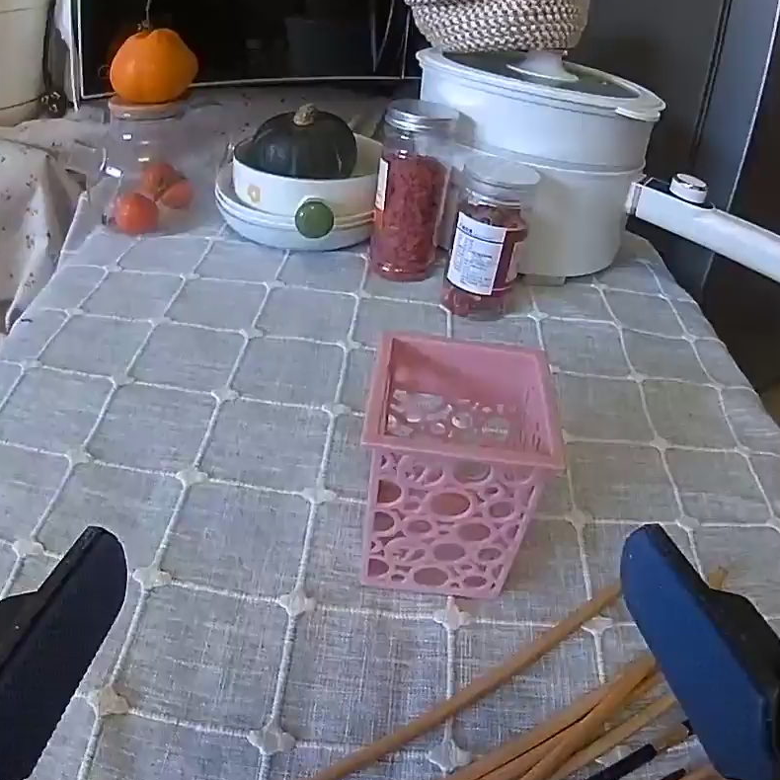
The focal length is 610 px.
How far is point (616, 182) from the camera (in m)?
0.488
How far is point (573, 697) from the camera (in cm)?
23.8
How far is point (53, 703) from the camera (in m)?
0.073
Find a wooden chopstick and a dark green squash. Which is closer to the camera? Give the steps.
Wooden chopstick: pixel (604, 599), depth ≈ 27.8 cm
Dark green squash: pixel (297, 145), depth ≈ 52.5 cm
Compare the depths: 27.8 < 52.5
Answer: wooden chopstick
